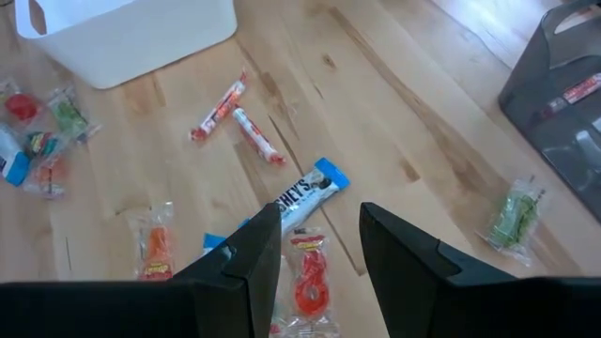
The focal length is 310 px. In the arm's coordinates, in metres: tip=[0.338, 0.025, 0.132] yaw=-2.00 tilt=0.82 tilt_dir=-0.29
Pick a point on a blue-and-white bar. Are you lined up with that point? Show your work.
Blue-and-white bar: pixel (305, 196)
Spot straight below the gripper: (340, 270)
Offset right in the picture ≈ -0.024 m
Offset up in the picture ≈ 0.056 m
Picture right, in the arm's axes = (cos(yaw), sin(yaw)) = (cos(-2.00), sin(-2.00)) = (-0.416, -0.909)
Picture up, in the arm's axes = (-sin(yaw), cos(yaw)) = (0.909, -0.416)
Move = offset right × picture right + offset up × picture up = -0.024 × (-0.416, -0.909) + 0.056 × (0.909, -0.416) = (0.061, -0.001) m
Goal = tip + move = (0.338, 0.025) + (0.061, -0.001) = (0.399, 0.024) m
Distance to move = √(0.061² + (-0.001)²) = 0.061 m
Lined up (within 0.02 m)? 0.061 ≥ 0.02, so no
